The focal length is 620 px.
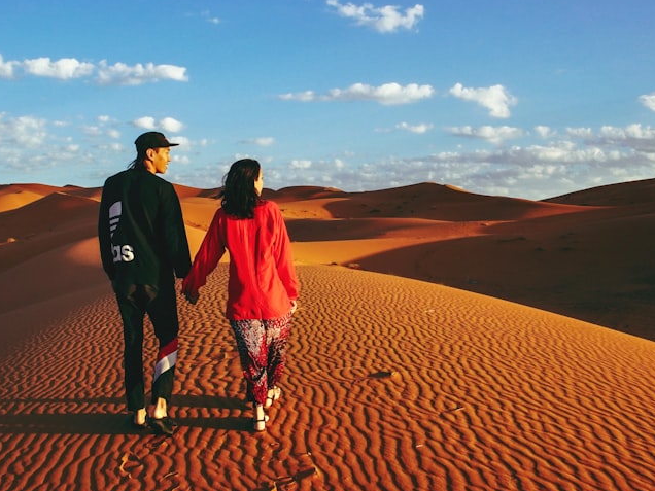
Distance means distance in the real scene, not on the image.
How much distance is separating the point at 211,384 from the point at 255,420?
125 centimetres

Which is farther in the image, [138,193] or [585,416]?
[585,416]

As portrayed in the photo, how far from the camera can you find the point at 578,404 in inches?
229

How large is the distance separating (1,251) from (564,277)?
2232cm

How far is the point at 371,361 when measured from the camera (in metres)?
6.76

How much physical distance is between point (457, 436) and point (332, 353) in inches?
93.6

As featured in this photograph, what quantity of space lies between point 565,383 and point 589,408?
27.6 inches

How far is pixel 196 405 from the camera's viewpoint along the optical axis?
5.45 meters

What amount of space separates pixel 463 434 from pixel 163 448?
2.31m

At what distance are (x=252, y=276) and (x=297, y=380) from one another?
1.90 m

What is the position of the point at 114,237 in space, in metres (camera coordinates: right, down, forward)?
(-1.56, -0.06, 4.46)

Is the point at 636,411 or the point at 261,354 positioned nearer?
the point at 261,354

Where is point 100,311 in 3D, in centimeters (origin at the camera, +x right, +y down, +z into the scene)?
(-358, 104, 964)

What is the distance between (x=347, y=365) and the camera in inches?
260

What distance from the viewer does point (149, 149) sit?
450 centimetres

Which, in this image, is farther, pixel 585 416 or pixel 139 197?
pixel 585 416

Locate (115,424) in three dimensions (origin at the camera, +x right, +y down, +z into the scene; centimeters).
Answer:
(-175, 148, 509)

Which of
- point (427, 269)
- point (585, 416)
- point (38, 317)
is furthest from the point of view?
point (427, 269)

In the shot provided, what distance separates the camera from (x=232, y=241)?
450 centimetres

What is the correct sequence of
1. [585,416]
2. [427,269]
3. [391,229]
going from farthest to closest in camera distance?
[391,229] → [427,269] → [585,416]

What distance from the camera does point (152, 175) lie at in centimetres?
453

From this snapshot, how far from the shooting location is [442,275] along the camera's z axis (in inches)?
926

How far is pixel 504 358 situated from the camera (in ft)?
23.5
